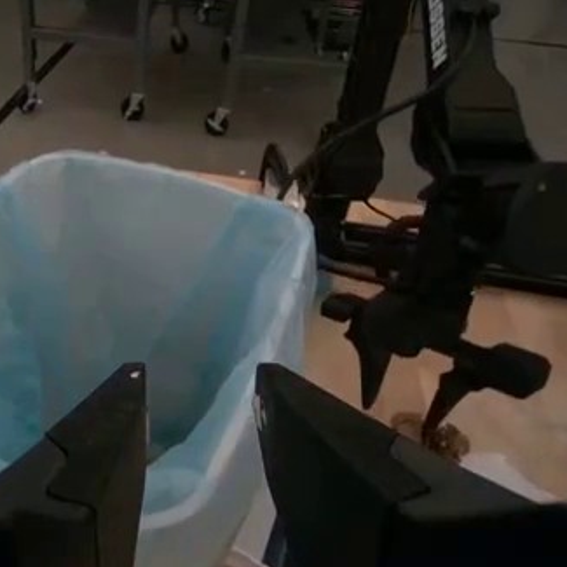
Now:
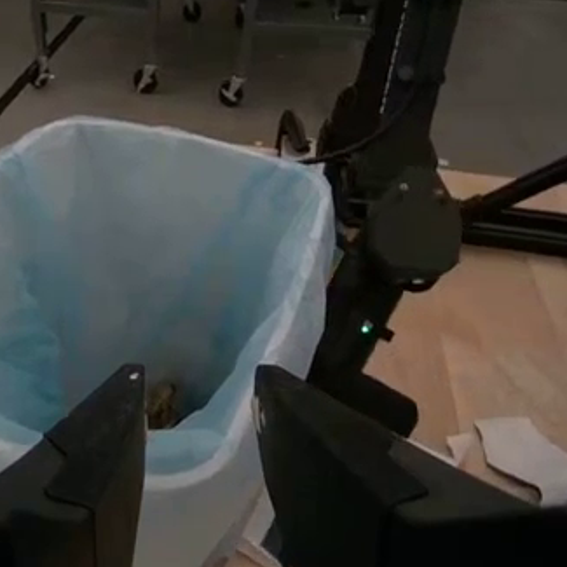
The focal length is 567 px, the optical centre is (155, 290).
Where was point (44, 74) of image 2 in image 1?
[32, 99]
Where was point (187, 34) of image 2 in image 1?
[174, 64]
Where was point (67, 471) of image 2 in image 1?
on the gripper
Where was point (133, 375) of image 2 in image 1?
on the gripper
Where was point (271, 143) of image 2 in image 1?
[254, 175]
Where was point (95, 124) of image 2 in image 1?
[82, 159]
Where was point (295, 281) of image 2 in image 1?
[276, 318]
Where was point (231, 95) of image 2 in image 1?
[216, 124]
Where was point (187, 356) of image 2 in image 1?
[169, 388]
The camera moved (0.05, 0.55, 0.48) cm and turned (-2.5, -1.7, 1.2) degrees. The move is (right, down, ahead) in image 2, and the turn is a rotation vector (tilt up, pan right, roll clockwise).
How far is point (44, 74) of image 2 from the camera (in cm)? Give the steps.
Same point in image 1: (32, 99)
Lens distortion: small
Without the rotation = (32, 99) rotated by (2.5, 1.7, -1.2) degrees = (43, 75)
Parallax in x = 43 - 44 = -1 px, too small to triangulate
Depth by eye ≈ 301.2 cm
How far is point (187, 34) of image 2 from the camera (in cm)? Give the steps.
Same point in image 1: (174, 64)
Lens distortion: small
Without the rotation = (174, 64) rotated by (2.5, 1.7, -1.2) degrees = (186, 34)
Parallax in x = 186 - 187 = -1 px, too small to triangulate
Depth by eye ≈ 353.6 cm
